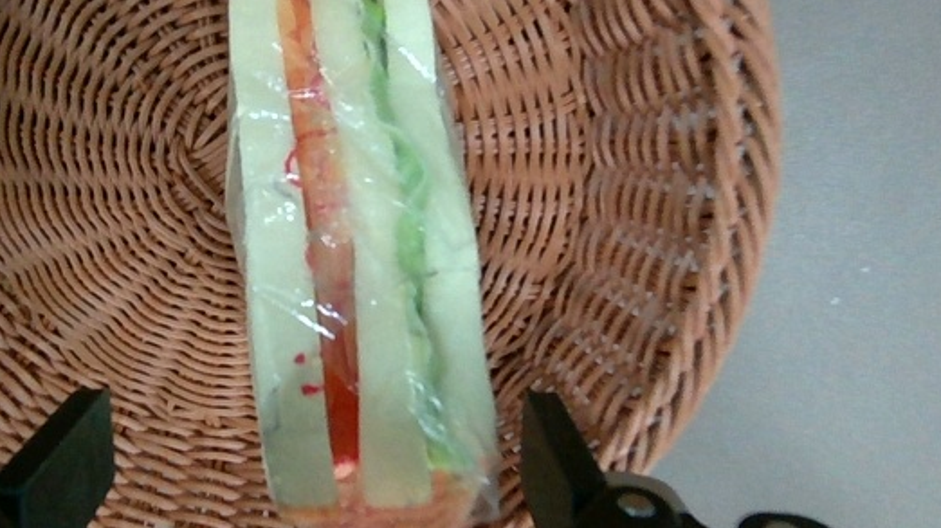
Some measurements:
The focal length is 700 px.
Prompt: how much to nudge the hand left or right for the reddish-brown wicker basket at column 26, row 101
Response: Left 4.1 inches

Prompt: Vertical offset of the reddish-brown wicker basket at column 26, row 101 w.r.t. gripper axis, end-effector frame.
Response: Up 2.6 inches

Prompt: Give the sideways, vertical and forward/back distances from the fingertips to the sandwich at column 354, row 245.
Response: Right 0.3 inches; up 1.7 inches; back 0.5 inches

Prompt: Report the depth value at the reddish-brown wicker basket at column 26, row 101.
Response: 9.3 inches

